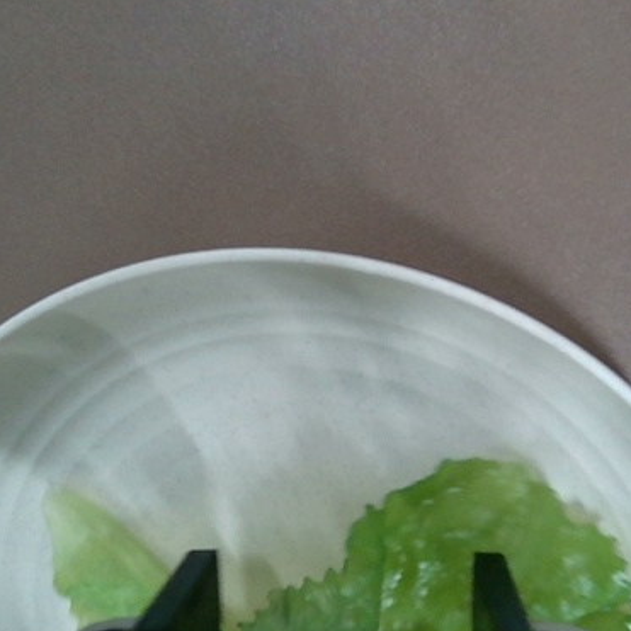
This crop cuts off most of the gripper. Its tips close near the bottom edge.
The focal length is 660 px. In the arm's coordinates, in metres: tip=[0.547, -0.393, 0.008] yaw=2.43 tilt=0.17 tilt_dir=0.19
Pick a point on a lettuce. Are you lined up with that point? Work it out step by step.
Lettuce: at (422, 614)
Going straight down, the gripper lands at: (343, 606)
Gap right in the image ≈ 0.020 m
Gap up in the image ≈ 0.001 m
Image right, in the arm's axes = (cos(yaw), sin(yaw)) = (cos(2.43), sin(2.43)) = (-0.757, 0.653)
Image up, in the arm's axes = (-sin(yaw), cos(yaw)) = (-0.653, -0.757)
Move = gap right × image right + gap up × image up = 0.020 × (-0.757, 0.653) + 0.001 × (-0.653, -0.757) = (-0.016, 0.012) m
Goal = tip + move = (0.547, -0.393) + (-0.016, 0.012) = (0.531, -0.381) m
Length of the move = √((-0.016)² + 0.012²) = 0.02000 m
Lined up (within 0.02 m)? 0.02000 ≥ 0.02, so no
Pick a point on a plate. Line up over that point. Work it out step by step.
Plate: at (346, 262)
Going straight down, the gripper lands at: (343, 606)
Gap right in the image ≈ 0.005 m
Gap up in the image ≈ 0.085 m
Image right, in the arm's axes = (cos(yaw), sin(yaw)) = (cos(2.43), sin(2.43)) = (-0.757, 0.653)
Image up, in the arm's axes = (-sin(yaw), cos(yaw)) = (-0.653, -0.757)
Move = gap right × image right + gap up × image up = 0.005 × (-0.757, 0.653) + 0.085 × (-0.653, -0.757) = (-0.059, -0.061) m
Goal = tip + move = (0.547, -0.393) + (-0.059, -0.061) = (0.488, -0.454) m
Length of the move = √((-0.059)² + (-0.061)²) = 0.085 m
Lined up before moving (within 0.02 m)? 0.085 ≥ 0.02, so no
